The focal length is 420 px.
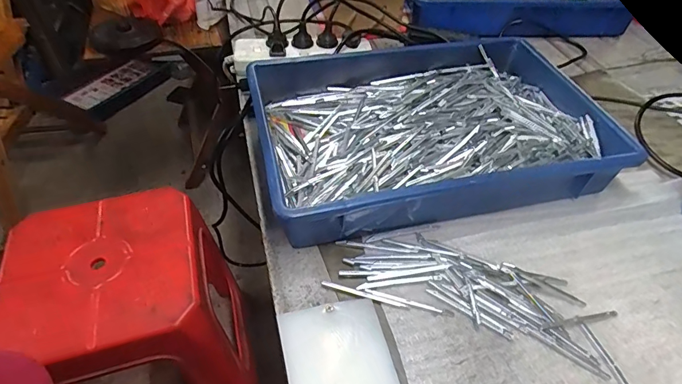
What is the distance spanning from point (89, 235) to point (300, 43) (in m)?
0.445

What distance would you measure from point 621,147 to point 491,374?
317 mm

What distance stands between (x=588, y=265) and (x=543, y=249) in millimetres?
47

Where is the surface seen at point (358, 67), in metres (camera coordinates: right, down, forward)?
(0.025, -0.181, 0.611)

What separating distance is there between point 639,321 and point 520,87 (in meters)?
0.352

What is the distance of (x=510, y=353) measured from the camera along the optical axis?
38.9 centimetres

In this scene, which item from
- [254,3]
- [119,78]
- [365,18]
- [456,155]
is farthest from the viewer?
[119,78]

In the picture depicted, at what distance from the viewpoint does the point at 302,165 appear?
1.667 feet

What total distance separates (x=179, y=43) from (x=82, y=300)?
56.4 centimetres

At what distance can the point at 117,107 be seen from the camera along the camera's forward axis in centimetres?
148.2

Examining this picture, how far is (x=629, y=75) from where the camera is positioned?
2.274 ft

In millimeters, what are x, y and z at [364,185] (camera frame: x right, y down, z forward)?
(28, -8, 489)

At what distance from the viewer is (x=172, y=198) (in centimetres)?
71.4

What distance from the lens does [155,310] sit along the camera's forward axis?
57.9 cm

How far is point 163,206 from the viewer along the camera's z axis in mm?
702

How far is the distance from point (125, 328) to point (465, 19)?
0.715 metres

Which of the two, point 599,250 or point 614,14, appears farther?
point 614,14

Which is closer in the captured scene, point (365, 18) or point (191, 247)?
point (191, 247)

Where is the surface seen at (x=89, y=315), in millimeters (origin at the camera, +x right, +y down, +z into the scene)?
(-343, 168, 571)

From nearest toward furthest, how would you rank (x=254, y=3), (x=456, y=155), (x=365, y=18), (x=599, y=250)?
(x=599, y=250) < (x=456, y=155) < (x=365, y=18) < (x=254, y=3)

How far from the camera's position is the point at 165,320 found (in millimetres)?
567

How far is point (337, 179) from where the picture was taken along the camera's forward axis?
0.490 m

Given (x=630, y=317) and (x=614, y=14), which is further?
(x=614, y=14)
